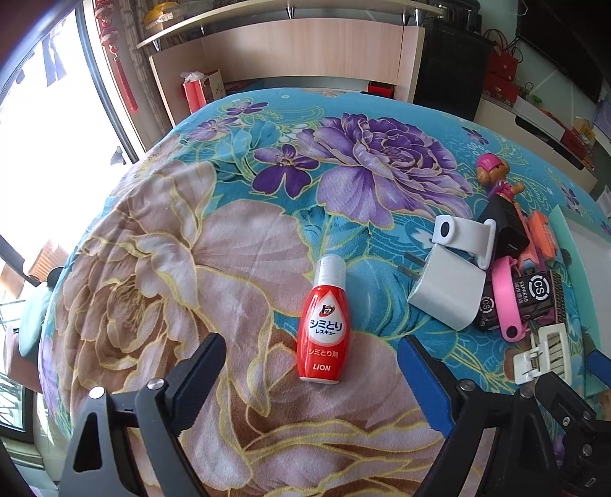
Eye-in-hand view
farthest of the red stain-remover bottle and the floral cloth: the floral cloth
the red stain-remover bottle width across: 3 cm
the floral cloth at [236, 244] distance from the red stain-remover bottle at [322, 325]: 9 cm
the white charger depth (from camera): 12 cm
